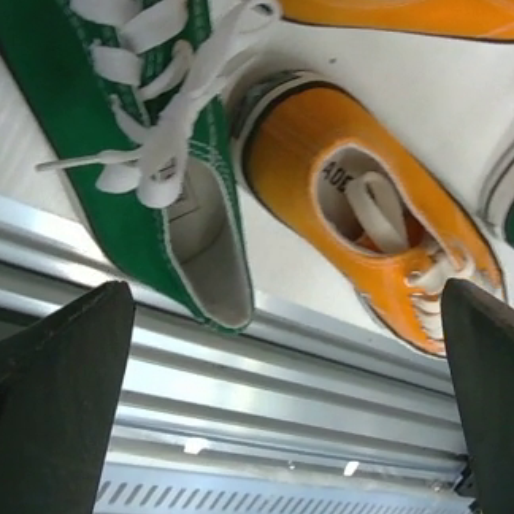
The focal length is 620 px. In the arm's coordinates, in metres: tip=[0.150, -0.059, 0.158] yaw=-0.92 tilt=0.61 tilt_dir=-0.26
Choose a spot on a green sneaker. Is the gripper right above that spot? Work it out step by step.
Green sneaker: pixel (108, 46)
Spot straight below the gripper: (122, 111)
Error right in the image ~ -0.015 m
Error up in the image ~ 0.044 m
Image right, in the arm's axes = (cos(yaw), sin(yaw)) = (cos(-0.92), sin(-0.92)) = (0.606, -0.796)
Image up, in the arm's axes = (-sin(yaw), cos(yaw)) = (0.796, 0.606)
Move = error right * image right + error up * image up = -0.015 * (0.606, -0.796) + 0.044 * (0.796, 0.606) = (0.026, 0.039) m
New position = tip + move = (0.150, -0.059) + (0.026, 0.039) = (0.176, -0.020) m
Distance to move = sqrt(0.026**2 + 0.039**2) = 0.047 m
Lined up (within 0.02 m)? 0.047 >= 0.02, so no
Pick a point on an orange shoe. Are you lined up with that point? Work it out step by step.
Orange shoe: pixel (313, 156)
Spot straight below the gripper: (122, 111)
Error right in the image ~ 0.056 m
Error up in the image ~ -0.007 m
Image right, in the arm's axes = (cos(yaw), sin(yaw)) = (cos(-0.92), sin(-0.92)) = (0.606, -0.796)
Image up, in the arm's axes = (-sin(yaw), cos(yaw)) = (0.796, 0.606)
Move = error right * image right + error up * image up = 0.056 * (0.606, -0.796) + (-0.007) * (0.796, 0.606) = (0.028, -0.049) m
New position = tip + move = (0.150, -0.059) + (0.028, -0.049) = (0.178, -0.108) m
Distance to move = sqrt(0.028**2 + (-0.049)**2) = 0.056 m
Lined up (within 0.02 m)? 0.056 >= 0.02, so no
